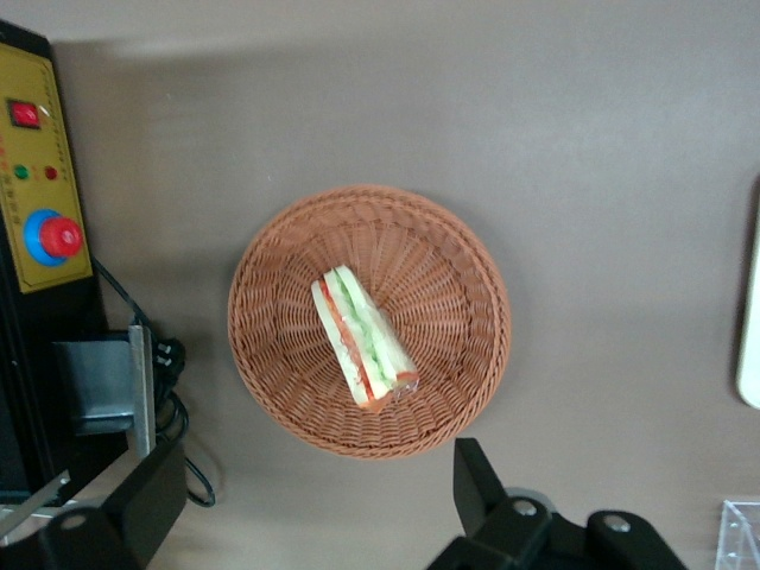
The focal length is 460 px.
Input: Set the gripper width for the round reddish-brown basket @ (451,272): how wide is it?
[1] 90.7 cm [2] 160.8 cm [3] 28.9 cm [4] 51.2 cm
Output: [3]
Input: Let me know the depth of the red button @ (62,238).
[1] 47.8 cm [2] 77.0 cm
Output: [1]
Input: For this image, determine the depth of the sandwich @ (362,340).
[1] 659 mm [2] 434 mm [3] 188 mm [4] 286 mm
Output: [2]
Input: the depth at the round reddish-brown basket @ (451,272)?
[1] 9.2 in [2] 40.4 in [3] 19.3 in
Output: [3]
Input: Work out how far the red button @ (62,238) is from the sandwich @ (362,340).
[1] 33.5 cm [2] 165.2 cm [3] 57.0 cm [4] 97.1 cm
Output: [1]
